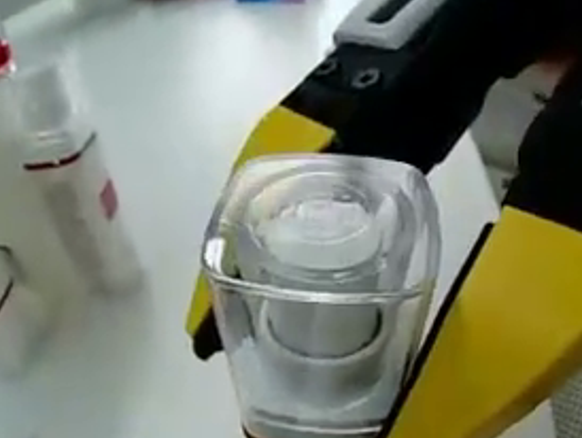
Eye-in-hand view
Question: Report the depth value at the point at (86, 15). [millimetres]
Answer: 812 mm

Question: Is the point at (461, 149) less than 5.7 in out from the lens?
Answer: no

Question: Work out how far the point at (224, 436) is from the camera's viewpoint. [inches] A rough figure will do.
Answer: 6 in

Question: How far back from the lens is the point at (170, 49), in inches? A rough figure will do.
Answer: 21 in

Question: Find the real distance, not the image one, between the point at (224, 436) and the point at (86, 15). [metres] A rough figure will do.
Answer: 0.93 m

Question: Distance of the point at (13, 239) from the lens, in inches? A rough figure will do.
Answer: 7 in

